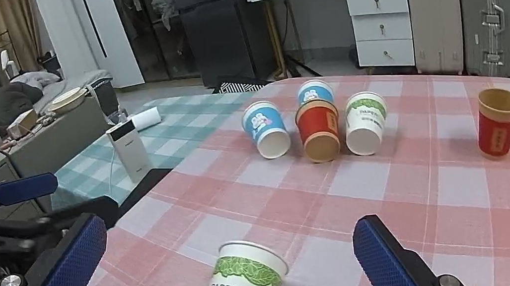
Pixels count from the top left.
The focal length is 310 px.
How wide is the red cup located at (x=316, y=119) where the fingers would close on it?
(A) 0.177 m
(B) 0.103 m
(C) 0.060 m
(C)
